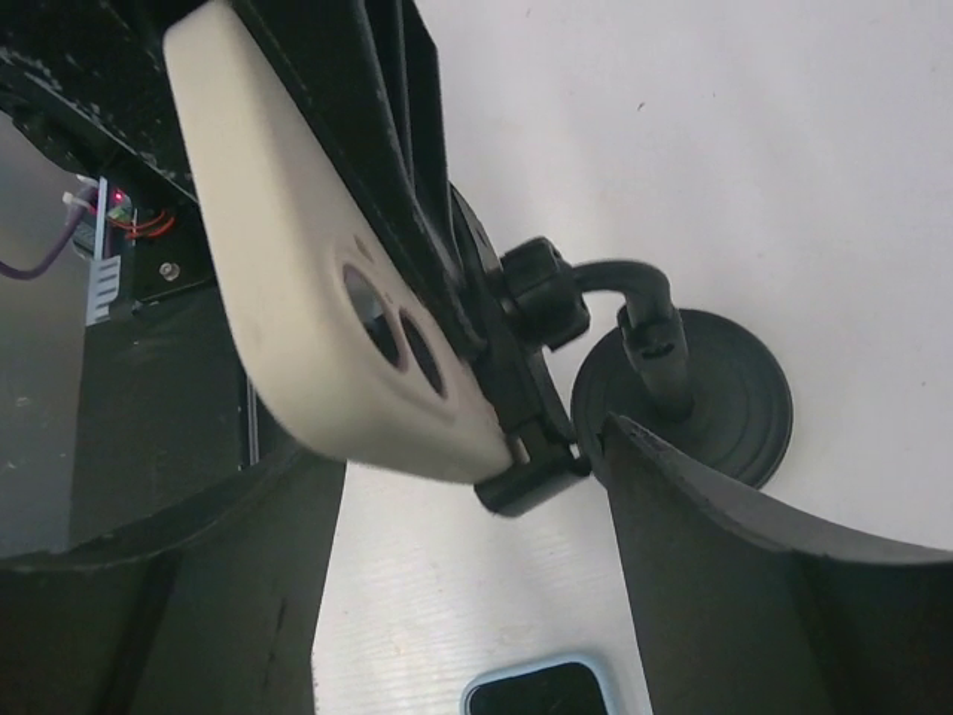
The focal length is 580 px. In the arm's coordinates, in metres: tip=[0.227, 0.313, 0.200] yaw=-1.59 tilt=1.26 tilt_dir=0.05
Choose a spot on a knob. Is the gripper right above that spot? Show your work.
Knob: pixel (544, 283)
Going straight down, the gripper lands at: (472, 434)
Offset right in the picture ~ 0.022 m
Offset up in the picture ~ 0.028 m
Picture right, in the arm's axes = (cos(yaw), sin(yaw)) = (cos(-1.59), sin(-1.59)) = (-0.019, -1.000)
Picture up, in the arm's axes = (-sin(yaw), cos(yaw)) = (1.000, -0.019)
Move = offset right * picture right + offset up * picture up = 0.022 * (-0.019, -1.000) + 0.028 * (1.000, -0.019) = (0.028, -0.023) m
Target = tip + move = (0.227, 0.313) + (0.028, -0.023) = (0.255, 0.290) m
Distance to move = sqrt(0.028**2 + (-0.023)**2) = 0.036 m
Lined up (within 0.02 m)? 0.036 >= 0.02, so no
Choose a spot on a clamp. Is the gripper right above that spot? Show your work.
Clamp: pixel (521, 455)
Going straight down, the gripper lands at: (472, 434)
Offset right in the picture ~ 0.015 m
Offset up in the picture ~ -0.009 m
Picture right, in the arm's axes = (cos(yaw), sin(yaw)) = (cos(-1.59), sin(-1.59)) = (-0.019, -1.000)
Picture up, in the arm's axes = (-sin(yaw), cos(yaw)) = (1.000, -0.019)
Move = offset right * picture right + offset up * picture up = 0.015 * (-0.019, -1.000) + (-0.009) * (1.000, -0.019) = (-0.009, -0.015) m
Target = tip + move = (0.227, 0.313) + (-0.009, -0.015) = (0.218, 0.298) m
Distance to move = sqrt((-0.009)**2 + (-0.015)**2) = 0.017 m
Lined up (within 0.02 m)? 0.017 < 0.02, so yes
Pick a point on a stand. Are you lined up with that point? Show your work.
Stand: pixel (715, 402)
Going straight down, the gripper lands at: (472, 434)
Offset right in the picture ~ 0.093 m
Offset up in the picture ~ 0.055 m
Picture right, in the arm's axes = (cos(yaw), sin(yaw)) = (cos(-1.59), sin(-1.59)) = (-0.019, -1.000)
Picture up, in the arm's axes = (-sin(yaw), cos(yaw)) = (1.000, -0.019)
Move = offset right * picture right + offset up * picture up = 0.093 * (-0.019, -1.000) + 0.055 * (1.000, -0.019) = (0.053, -0.094) m
Target = tip + move = (0.227, 0.313) + (0.053, -0.094) = (0.280, 0.219) m
Distance to move = sqrt(0.053**2 + (-0.094)**2) = 0.108 m
Lined up (within 0.02 m)? 0.108 >= 0.02, so no
